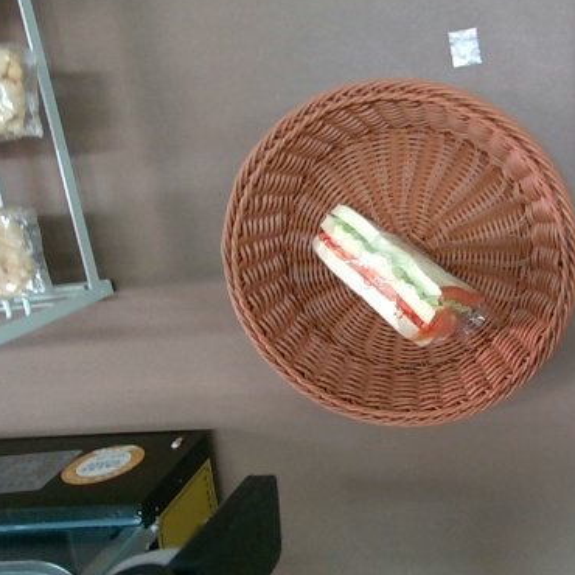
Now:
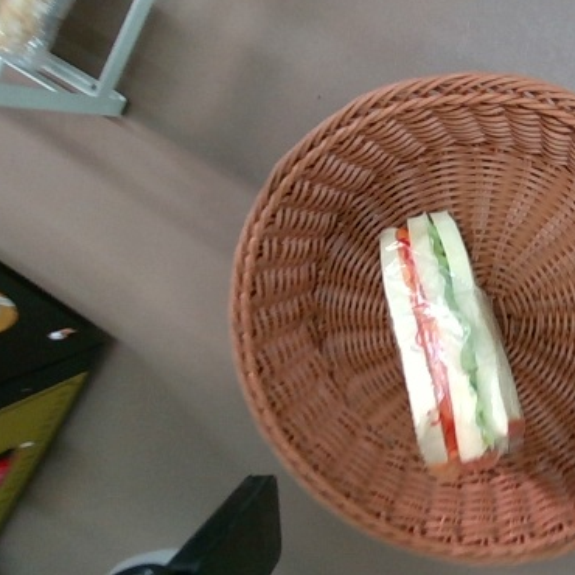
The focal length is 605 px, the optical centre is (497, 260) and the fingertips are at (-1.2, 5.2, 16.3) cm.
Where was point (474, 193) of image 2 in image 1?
[349, 181]
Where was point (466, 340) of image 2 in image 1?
[391, 262]
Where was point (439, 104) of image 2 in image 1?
[284, 146]
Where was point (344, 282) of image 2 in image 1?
[315, 291]
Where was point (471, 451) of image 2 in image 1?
[428, 316]
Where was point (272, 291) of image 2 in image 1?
[276, 325]
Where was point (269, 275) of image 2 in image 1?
[267, 317]
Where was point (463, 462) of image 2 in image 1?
[429, 325]
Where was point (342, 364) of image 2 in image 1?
[352, 341]
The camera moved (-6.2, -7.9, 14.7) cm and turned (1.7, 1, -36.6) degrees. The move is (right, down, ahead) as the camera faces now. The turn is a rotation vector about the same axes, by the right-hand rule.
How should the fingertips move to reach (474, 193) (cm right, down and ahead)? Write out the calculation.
Same point in image 1: (349, 181)
Lens distortion: small
Corrected for the turn = (349, 181) rotated by (-1.7, -1, 36.6) degrees = (410, 122)
Disparity in y = 122 − 193 = -71 px
Pixels from centre = 122 − 260 = -138 px
Depth = (focal length × move down − pixels from centre × move ahead) ÷ disparity = (605 × (-7.9) − (-138) × 14.7) ÷ (-71) = (-4779.5 − (-2028.6)) ÷ (-71) = -2750.9 ÷ (-71) = 38.7 cm
Right of the camera = (x − centre x) × depth ÷ focal length = (474 − 497) × 38.7 ÷ 605 = -1.5 cm
Down from the camera = (y − centre y) × depth ÷ focal length = (193 − 260) × 38.7 ÷ 605 = -4.3 cm
From the fingertips = (right, down, depth) − fingertips = (-1.5, -4.3, 38.7) − (-1.2, 5.2, 16.3) = (-0.3, -9.5, 22.4) cm
Would the fingertips close on that exact spot? no
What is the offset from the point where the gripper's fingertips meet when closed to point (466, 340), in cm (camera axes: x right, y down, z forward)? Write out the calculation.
Same point in image 1: (391, 262)
Lens distortion: small
Corrected for the turn = (391, 262) rotated by (-1.7, -1, 36.6) degrees = (395, 212)
Disparity in y = 212 − 340 = -128 px
Pixels from centre = 212 − 260 = -48 px
Depth = (focal length × move down − pixels from centre × move ahead) ÷ disparity = (605 × (-7.9) − (-48) × 14.7) ÷ (-128) = (-4779.5 − (-705.6)) ÷ (-128) = -4073.9 ÷ (-128) = 31.8 cm
Right of the camera = (x − centre x) × depth ÷ focal length = (466 − 497) × 31.8 ÷ 605 = -1.6 cm
Down from the camera = (y − centre y) × depth ÷ focal length = (340 − 260) × 31.8 ÷ 605 = 4.2 cm
From the fingertips = (right, down, depth) − fingertips = (-1.6, 4.2, 31.8) − (-1.2, 5.2, 16.3) = (-0.4, -1.0, 15.5) cm
Would the fingertips close on that exact spot? no
